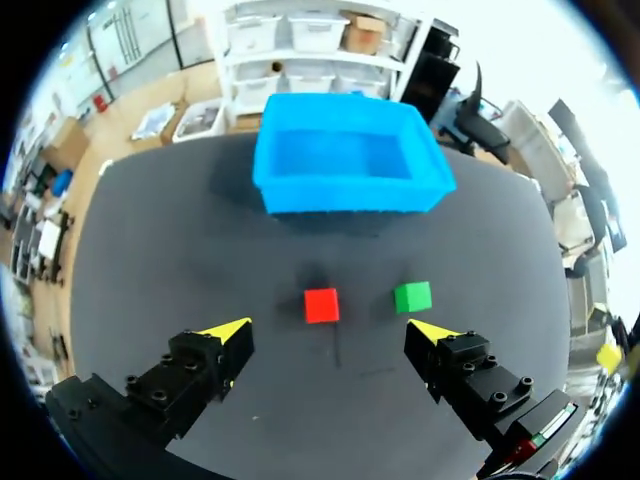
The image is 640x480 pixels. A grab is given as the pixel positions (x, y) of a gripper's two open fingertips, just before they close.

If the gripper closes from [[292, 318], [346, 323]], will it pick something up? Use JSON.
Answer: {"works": true}

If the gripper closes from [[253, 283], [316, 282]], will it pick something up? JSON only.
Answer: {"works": false, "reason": "slips"}

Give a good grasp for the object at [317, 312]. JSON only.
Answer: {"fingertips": [[294, 308], [344, 304]]}

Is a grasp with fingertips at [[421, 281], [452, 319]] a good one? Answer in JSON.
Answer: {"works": false, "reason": "slips"}

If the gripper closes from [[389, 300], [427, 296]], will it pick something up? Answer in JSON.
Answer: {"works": true}

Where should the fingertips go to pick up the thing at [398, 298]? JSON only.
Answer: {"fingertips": [[387, 279], [424, 320]]}

